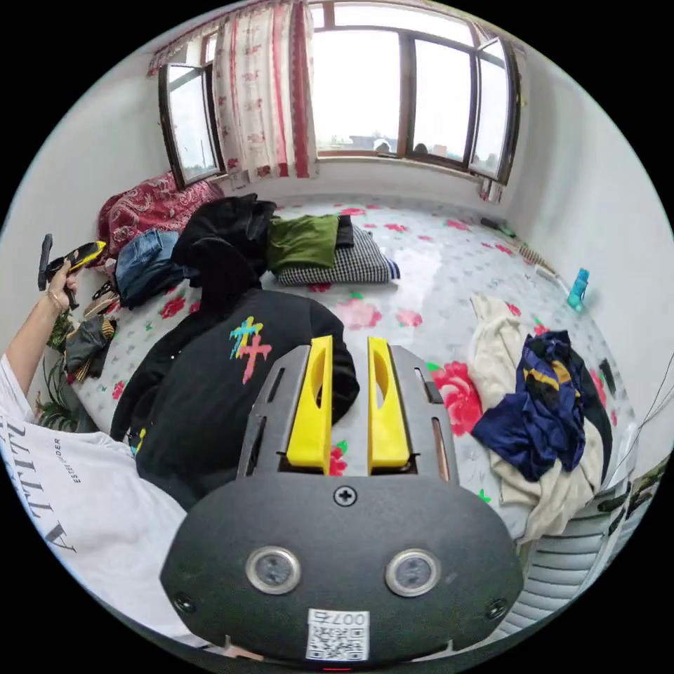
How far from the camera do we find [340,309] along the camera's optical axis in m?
0.659

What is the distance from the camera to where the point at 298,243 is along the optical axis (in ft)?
2.207

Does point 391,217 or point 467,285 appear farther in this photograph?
point 391,217

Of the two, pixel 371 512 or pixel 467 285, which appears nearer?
pixel 371 512

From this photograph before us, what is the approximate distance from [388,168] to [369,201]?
14.41 inches

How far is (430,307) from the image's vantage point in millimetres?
662

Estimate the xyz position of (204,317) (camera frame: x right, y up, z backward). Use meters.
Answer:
(-0.465, 0.091, -0.609)

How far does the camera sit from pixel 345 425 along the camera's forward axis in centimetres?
42.4

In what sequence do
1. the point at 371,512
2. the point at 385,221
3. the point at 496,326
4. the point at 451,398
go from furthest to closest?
1. the point at 385,221
2. the point at 496,326
3. the point at 451,398
4. the point at 371,512

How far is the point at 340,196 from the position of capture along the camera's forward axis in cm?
154.8

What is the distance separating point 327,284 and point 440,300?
0.443 metres

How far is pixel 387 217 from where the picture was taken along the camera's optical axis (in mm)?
1264

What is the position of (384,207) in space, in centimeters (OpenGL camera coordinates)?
(41.9, 116.0, -142.9)

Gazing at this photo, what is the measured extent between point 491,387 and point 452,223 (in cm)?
150.6

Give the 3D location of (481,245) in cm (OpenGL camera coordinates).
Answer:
(102.3, 68.2, -105.2)

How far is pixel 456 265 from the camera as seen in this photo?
33.61 inches

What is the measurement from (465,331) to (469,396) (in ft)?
0.814

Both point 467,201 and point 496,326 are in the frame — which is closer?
point 496,326

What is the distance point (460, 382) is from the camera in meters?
0.477

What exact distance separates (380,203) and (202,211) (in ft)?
4.786

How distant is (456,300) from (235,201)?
39.28 inches

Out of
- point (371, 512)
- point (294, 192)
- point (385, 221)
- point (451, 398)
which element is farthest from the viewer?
point (294, 192)

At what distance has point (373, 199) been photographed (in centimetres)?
151.0
